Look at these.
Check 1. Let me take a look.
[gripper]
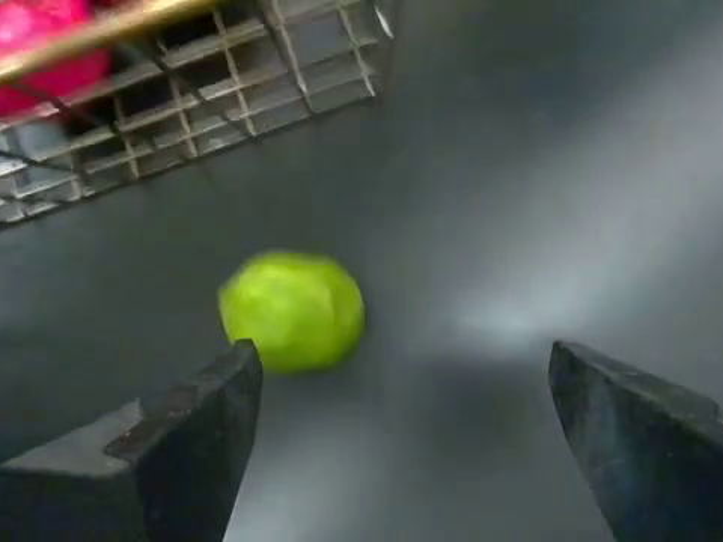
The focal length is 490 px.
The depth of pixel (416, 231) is 21.4 cm.
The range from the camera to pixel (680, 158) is 20.9 cm.
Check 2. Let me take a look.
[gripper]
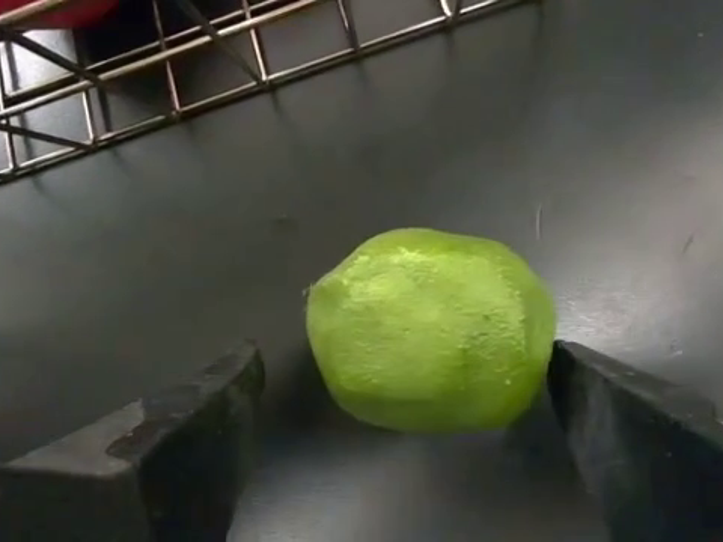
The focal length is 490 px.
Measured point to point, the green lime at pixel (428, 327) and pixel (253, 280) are 6.7 cm apart.
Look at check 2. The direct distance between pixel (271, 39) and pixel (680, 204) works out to 12.8 cm.
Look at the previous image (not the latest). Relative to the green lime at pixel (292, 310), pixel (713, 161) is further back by 3.5 cm.
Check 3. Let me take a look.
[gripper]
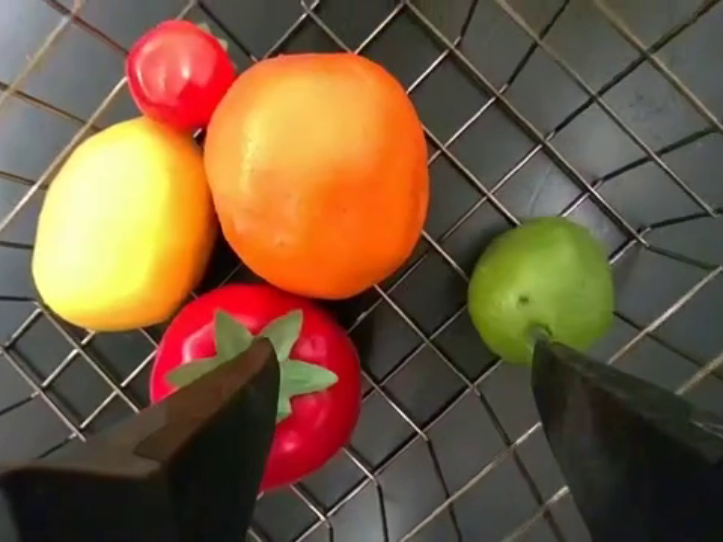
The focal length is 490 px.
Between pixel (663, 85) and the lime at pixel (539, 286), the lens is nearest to the lime at pixel (539, 286).
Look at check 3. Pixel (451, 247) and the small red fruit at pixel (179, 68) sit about 11.5 cm from each other.
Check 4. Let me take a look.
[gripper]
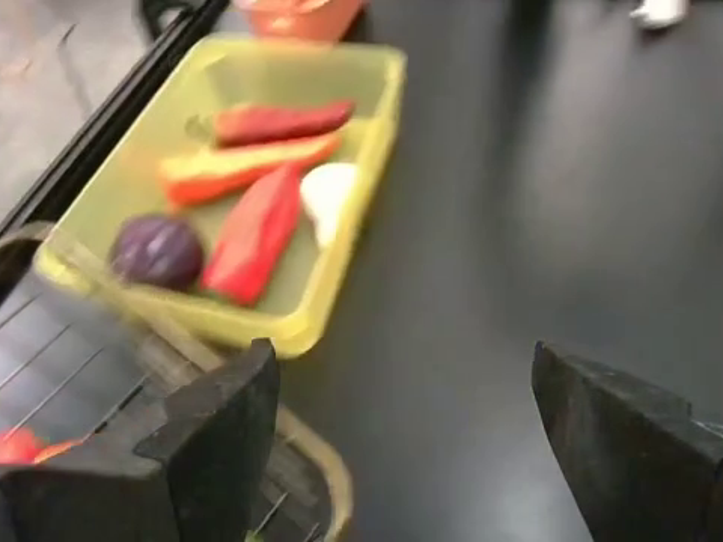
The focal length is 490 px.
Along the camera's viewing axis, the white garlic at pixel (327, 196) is 35.9 cm out.
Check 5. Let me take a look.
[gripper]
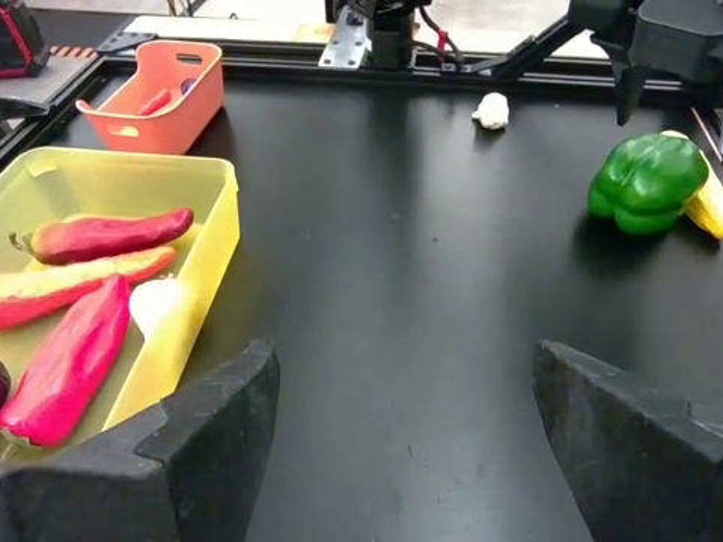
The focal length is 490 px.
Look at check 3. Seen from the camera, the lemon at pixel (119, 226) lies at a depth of 15.3 cm.
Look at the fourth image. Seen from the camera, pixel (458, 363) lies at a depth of 31.5 cm.
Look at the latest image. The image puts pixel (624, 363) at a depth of 33.8 cm.
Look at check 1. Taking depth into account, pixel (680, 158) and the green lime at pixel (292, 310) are 17.7 cm apart.
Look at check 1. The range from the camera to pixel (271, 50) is 22.8 cm.
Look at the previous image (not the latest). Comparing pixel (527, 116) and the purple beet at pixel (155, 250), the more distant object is pixel (527, 116).
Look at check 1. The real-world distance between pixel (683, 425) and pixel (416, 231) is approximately 15.3 cm.
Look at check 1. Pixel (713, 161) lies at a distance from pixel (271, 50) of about 20.2 cm.
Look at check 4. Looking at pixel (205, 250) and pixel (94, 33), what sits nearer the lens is pixel (205, 250).
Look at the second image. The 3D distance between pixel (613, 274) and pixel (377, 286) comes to 7.3 cm.
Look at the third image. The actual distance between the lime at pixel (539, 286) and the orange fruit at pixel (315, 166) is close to 7.5 cm.
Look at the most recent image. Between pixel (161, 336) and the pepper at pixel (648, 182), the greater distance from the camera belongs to the pepper at pixel (648, 182).
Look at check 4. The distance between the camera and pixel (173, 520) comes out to 6.0 cm.
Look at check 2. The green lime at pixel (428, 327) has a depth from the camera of 9.3 cm.
